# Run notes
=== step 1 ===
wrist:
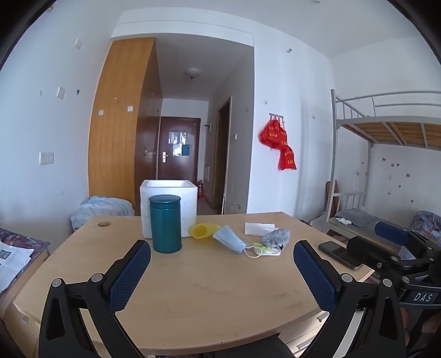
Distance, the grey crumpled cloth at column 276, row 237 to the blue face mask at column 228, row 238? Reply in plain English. Close to 14.6 centimetres.
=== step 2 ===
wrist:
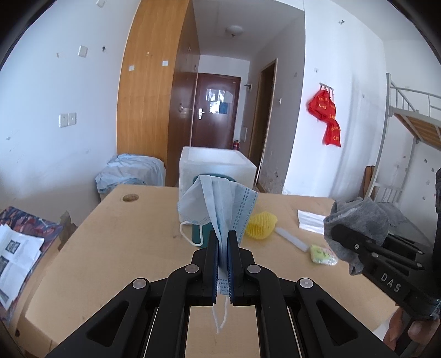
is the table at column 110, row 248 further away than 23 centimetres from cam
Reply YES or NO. YES
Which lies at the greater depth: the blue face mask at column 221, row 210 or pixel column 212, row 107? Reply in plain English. Pixel column 212, row 107 is the more distant one.
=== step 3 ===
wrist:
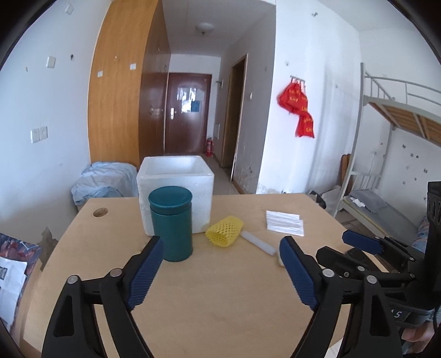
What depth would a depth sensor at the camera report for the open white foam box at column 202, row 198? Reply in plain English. That's 39.4 centimetres.
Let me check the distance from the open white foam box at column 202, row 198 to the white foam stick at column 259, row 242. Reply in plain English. The distance is about 18.3 centimetres.
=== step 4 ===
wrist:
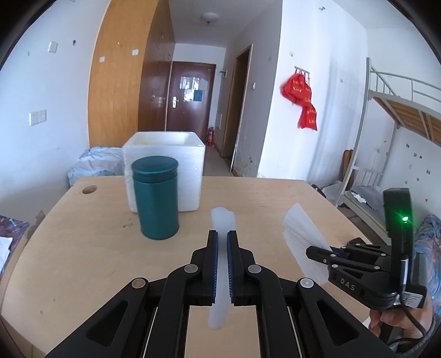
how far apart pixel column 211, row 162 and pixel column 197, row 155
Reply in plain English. Just about 265.1 centimetres.
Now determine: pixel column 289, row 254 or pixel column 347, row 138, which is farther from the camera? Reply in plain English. Looks like pixel column 347, row 138.
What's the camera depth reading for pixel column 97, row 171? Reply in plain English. About 105.6 centimetres.
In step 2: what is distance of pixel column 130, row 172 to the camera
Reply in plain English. About 130.0 centimetres.
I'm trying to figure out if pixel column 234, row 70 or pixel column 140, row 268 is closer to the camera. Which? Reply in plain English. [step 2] The closer one is pixel column 140, row 268.
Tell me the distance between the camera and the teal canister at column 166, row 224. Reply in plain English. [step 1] The depth is 40.8 centimetres.
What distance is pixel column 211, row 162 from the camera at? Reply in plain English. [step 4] Close to 295.5 centimetres.
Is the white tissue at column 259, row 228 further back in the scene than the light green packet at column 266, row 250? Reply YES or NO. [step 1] YES
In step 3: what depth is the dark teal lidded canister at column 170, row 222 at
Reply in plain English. Depth: 29.9 centimetres.
